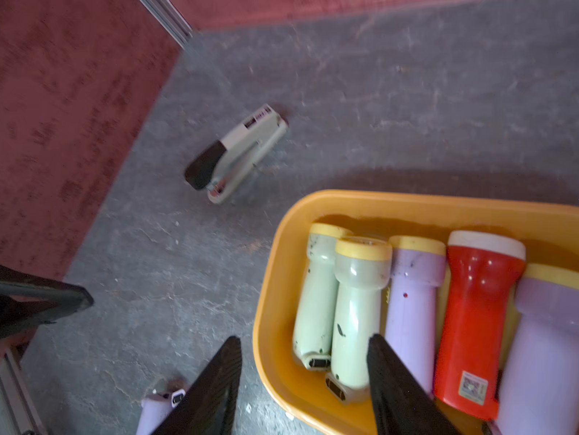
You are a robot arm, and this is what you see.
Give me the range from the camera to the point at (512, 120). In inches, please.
The camera is 8.7 in from the point at (512, 120).
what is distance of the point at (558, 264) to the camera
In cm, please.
I'd say 16.8 cm.
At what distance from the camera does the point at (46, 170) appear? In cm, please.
Roughly 48.6 cm from the viewpoint.
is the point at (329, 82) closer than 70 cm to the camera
Yes
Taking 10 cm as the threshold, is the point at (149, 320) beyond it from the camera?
Yes
